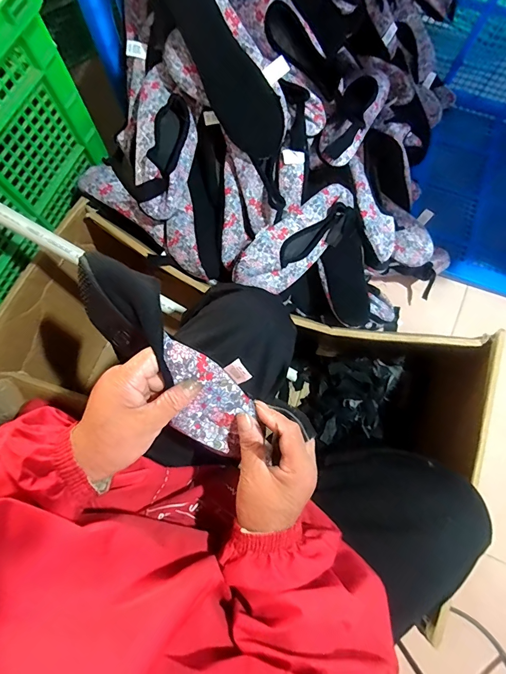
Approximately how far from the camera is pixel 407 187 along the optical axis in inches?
30.86

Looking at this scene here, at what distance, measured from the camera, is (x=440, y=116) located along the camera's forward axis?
969 millimetres

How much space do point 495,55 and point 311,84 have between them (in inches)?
25.42

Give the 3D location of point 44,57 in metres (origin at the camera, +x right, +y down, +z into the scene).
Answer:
(-0.286, -0.385, 0.512)

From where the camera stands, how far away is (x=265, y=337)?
1.416 feet

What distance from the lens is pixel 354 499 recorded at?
0.491 meters

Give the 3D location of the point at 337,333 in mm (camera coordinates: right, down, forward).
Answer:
(136, -6, 597)

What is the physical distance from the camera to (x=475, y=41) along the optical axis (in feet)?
2.989

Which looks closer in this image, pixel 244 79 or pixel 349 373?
pixel 244 79

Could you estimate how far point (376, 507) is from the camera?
1.585 feet

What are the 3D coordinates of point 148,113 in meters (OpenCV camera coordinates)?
(-0.165, -0.354, 0.589)

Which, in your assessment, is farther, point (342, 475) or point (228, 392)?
point (342, 475)

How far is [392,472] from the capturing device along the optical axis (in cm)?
49.6

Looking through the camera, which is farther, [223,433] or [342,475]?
[342,475]

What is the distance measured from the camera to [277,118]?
21.37 inches

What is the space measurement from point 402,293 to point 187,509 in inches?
28.61

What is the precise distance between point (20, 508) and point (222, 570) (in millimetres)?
174

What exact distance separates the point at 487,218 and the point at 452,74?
1.290 feet

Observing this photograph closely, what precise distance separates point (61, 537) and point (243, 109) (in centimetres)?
56.9

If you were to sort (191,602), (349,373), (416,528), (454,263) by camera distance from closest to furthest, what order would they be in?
(191,602), (416,528), (349,373), (454,263)

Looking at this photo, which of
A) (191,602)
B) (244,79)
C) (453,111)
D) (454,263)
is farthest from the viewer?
(453,111)

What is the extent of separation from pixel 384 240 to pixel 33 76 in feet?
1.952

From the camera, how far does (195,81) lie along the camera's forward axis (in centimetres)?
56.5
